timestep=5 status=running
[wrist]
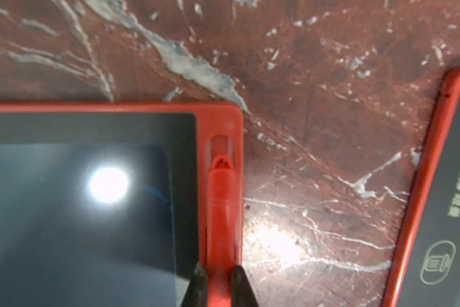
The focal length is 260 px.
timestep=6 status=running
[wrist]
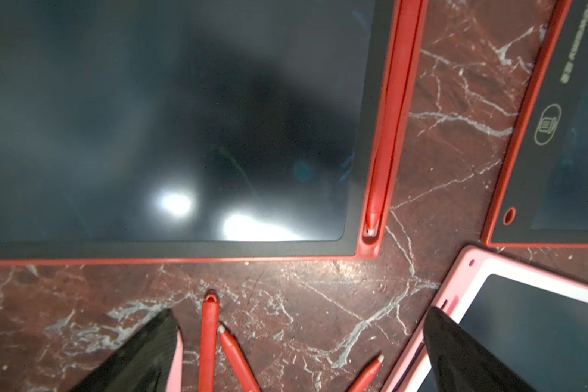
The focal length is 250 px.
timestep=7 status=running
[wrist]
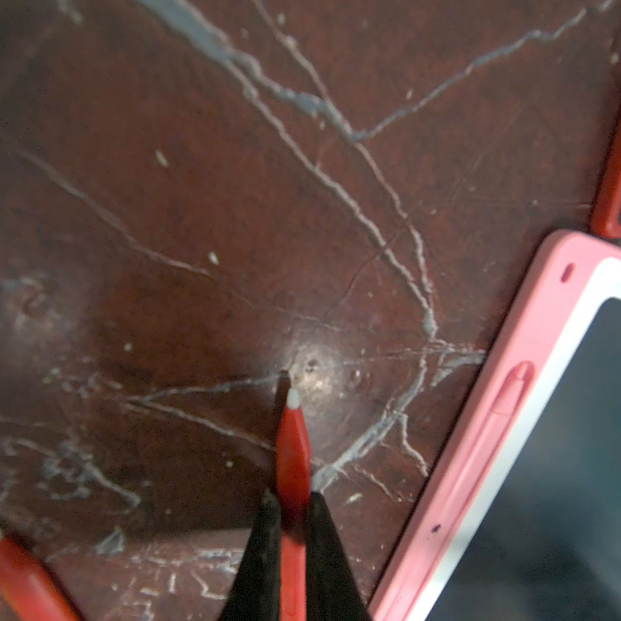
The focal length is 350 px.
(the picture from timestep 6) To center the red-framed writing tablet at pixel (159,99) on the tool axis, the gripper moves 0.061 metres to the left and 0.066 metres up.
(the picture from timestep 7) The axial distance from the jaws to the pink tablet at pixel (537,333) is 0.016 metres.
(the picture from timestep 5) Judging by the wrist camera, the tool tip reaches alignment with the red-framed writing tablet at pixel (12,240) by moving up.
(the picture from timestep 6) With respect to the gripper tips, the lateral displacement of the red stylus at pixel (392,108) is 0.046 metres to the right.
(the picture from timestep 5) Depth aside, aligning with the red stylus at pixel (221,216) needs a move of 0.001 metres to the right and 0.025 metres up.
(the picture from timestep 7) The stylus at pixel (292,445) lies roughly 0.023 metres from the fingertips.
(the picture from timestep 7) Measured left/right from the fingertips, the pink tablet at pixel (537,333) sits 0.064 metres to the right.
